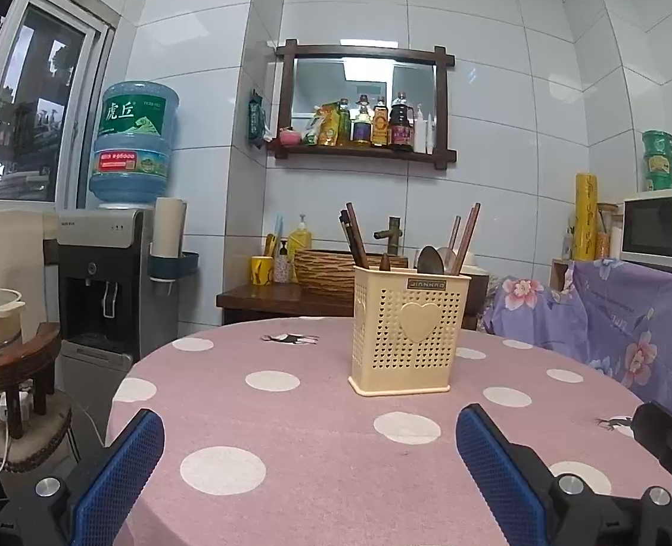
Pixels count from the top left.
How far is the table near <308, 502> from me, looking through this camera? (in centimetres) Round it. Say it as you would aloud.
twenty-three centimetres
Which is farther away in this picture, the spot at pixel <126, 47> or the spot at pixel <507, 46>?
the spot at pixel <507, 46>
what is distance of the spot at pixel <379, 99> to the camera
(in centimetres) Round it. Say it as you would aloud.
one hundred forty-one centimetres
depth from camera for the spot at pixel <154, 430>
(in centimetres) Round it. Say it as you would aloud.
nine centimetres
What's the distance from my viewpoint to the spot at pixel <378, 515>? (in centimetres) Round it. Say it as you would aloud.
twenty-two centimetres
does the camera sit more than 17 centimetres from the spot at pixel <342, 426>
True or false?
true
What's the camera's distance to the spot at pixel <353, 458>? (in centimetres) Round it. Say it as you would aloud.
twenty-nine centimetres
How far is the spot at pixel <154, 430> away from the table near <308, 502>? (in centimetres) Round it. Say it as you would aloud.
eighteen centimetres
